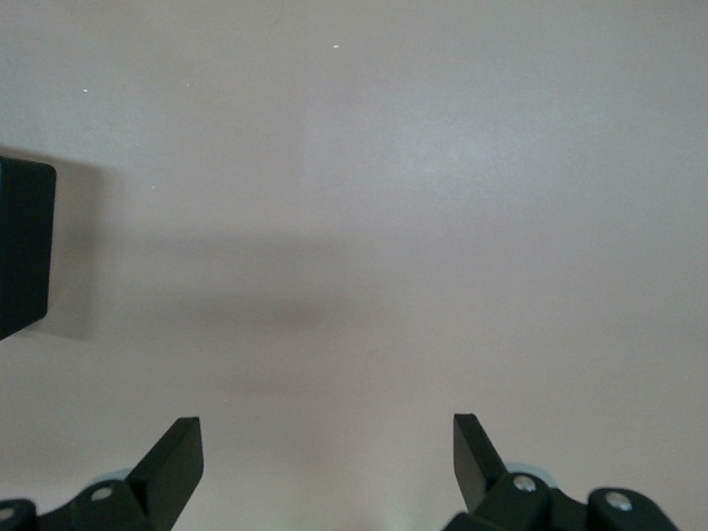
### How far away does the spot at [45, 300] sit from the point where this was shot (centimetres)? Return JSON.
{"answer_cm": 61.2}

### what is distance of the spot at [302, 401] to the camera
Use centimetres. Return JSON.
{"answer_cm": 63.3}

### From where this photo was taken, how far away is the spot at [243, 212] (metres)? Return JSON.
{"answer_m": 0.587}

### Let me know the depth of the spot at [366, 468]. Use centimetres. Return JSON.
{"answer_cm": 64.9}

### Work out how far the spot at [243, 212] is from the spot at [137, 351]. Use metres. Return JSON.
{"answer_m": 0.265}

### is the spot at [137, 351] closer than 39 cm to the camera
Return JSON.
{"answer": false}

